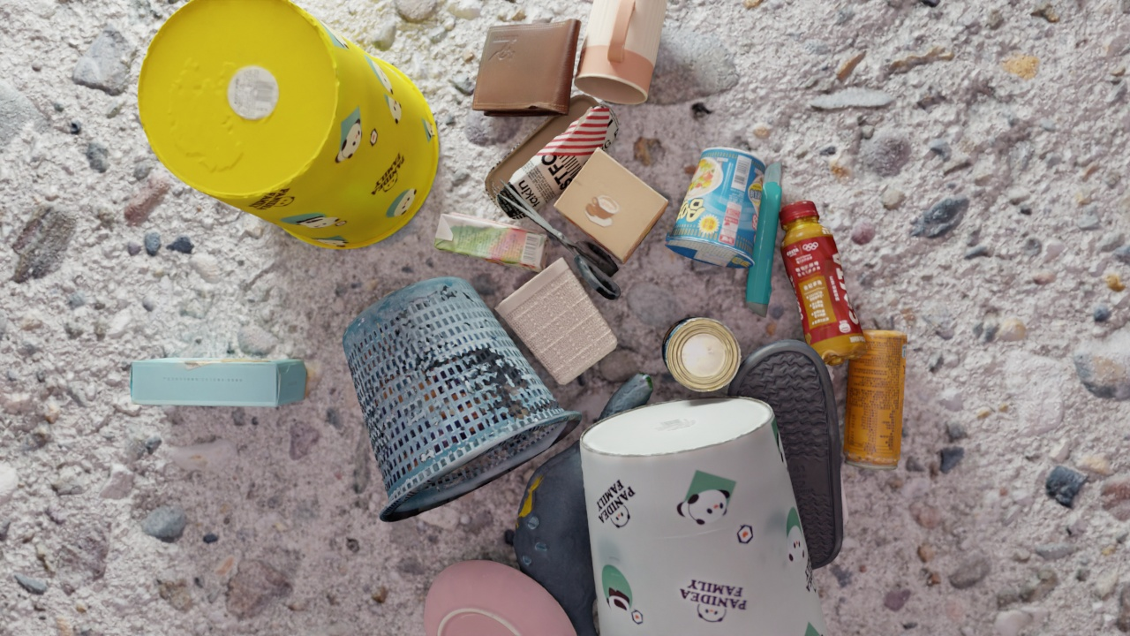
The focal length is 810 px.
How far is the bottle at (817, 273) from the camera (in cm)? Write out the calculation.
Opposite edges: (793, 202), (842, 363)
True span: about 17.8 cm
Apparent span = sqrt((842 - 793)^2 + (363 - 202)^2) = 168 px
Depth = focal length * true span / apparent span = 810 * 17.8 / 168 = 85.8 cm
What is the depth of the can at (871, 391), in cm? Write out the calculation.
Opposite edges: (877, 330), (871, 467)
True span: about 14.8 cm
Apparent span = sqrt((877 - 871)^2 + (467 - 330)^2) = 137 px
Depth = focal length * true span / apparent span = 810 * 14.8 / 137 = 87.5 cm
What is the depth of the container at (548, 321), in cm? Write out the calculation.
Opposite edges: (527, 281), (590, 367)
True span: about 11.5 cm
Apparent span = sqrt((590 - 527)^2 + (367 - 281)^2) = 107 px
Depth = focal length * true span / apparent span = 810 * 11.5 / 107 = 87.1 cm
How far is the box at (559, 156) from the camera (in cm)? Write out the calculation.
Opposite edges: (499, 207), (610, 107)
True span: about 16.5 cm
Apparent span = sqrt((610 - 499)^2 + (207 - 107)^2) = 149 px
Depth = focal length * true span / apparent span = 810 * 16.5 / 149 = 89.7 cm
